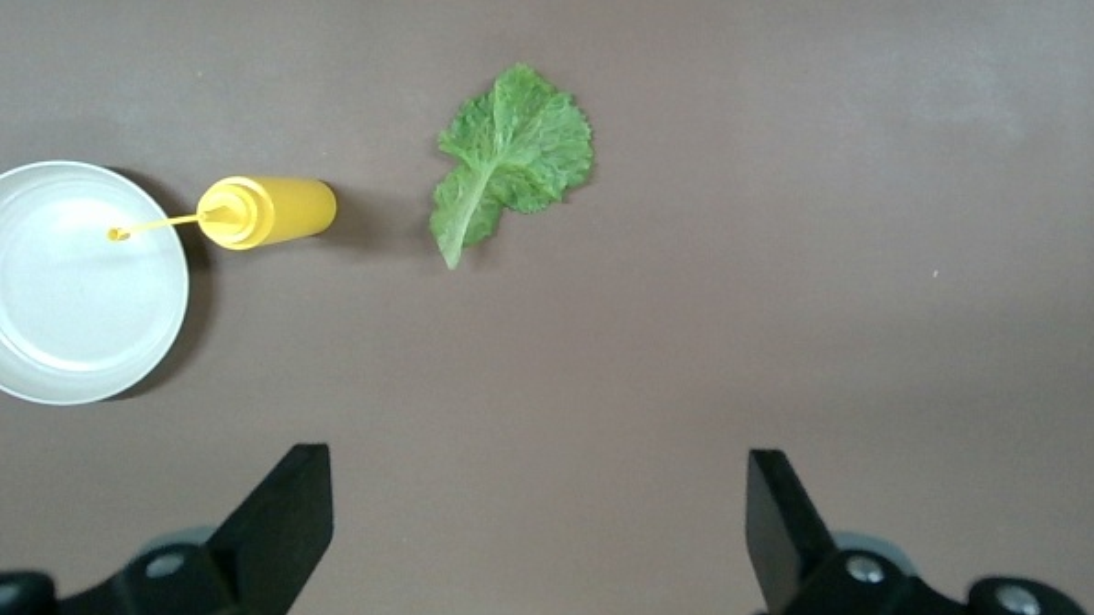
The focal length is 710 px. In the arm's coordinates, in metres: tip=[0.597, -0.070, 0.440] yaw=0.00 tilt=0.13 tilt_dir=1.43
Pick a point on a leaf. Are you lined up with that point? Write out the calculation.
Leaf: at (520, 138)
Going straight down, the gripper lands at: (565, 283)
Offset right in the picture ≈ -0.035 m
Offset up in the picture ≈ 0.122 m
Picture right, in the arm's axes = (cos(yaw), sin(yaw)) = (cos(0.00), sin(0.00)) = (1.000, 0.000)
Picture up, in the arm's axes = (-sin(yaw), cos(yaw)) = (0.000, 1.000)
Move = offset right · picture right + offset up · picture up = -0.035 · (1.000, 0.000) + 0.122 · (0.000, 1.000) = (-0.035, 0.122) m
Goal = tip + move = (0.597, -0.070) + (-0.035, 0.122) = (0.562, 0.052) m
Length of the move = √((-0.035)² + 0.122²) = 0.127 m
Lined up (within 0.02 m)? 0.127 ≥ 0.02, so no
